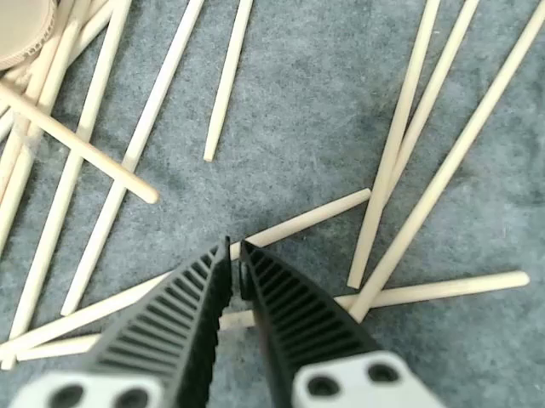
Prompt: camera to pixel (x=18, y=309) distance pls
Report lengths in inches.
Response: 5.7 in

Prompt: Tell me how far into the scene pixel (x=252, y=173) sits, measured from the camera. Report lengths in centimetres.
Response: 15.8 cm

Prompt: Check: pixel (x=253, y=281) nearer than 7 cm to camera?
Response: Nope

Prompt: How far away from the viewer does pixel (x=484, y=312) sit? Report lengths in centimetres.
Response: 14.7 cm

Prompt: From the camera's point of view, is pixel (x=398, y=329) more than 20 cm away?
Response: Nope

